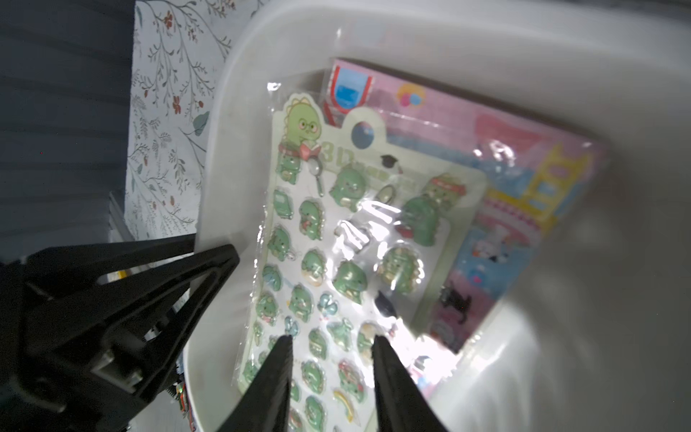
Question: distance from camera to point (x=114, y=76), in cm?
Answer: approximately 36.8 cm

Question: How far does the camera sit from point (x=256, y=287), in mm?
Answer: approximately 160 mm

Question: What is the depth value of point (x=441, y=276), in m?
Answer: approximately 0.101 m

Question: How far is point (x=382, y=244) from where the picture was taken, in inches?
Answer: approximately 4.2 in

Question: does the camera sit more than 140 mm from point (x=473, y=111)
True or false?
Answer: false

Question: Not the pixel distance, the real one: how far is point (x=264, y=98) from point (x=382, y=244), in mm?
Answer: approximately 85 mm

